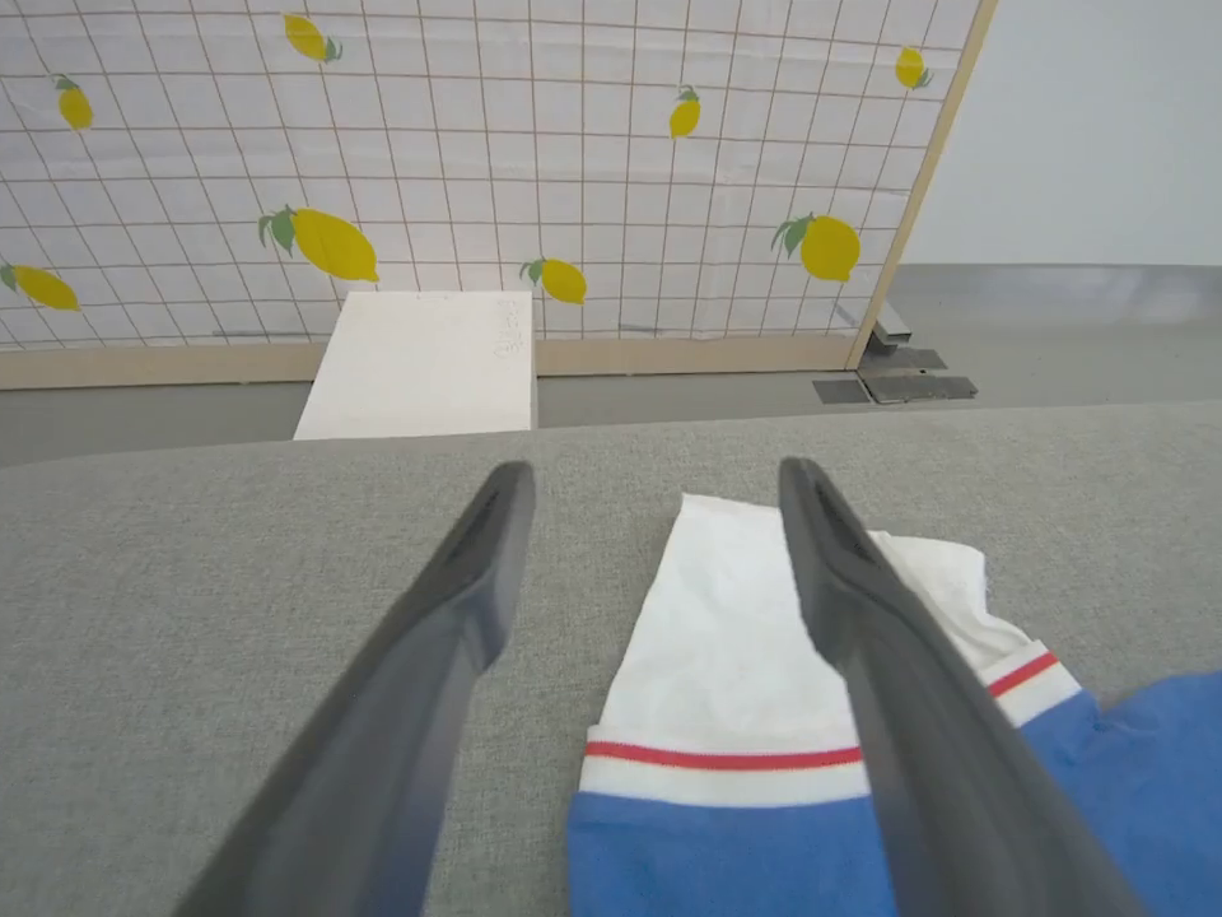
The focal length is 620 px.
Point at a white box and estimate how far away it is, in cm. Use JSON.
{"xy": [419, 369], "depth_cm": 66.8}
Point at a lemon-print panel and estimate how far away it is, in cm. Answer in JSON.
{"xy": [354, 167], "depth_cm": 64.8}
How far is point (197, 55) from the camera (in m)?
0.56
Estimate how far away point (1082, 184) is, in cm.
95.9
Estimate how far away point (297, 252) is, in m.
0.71
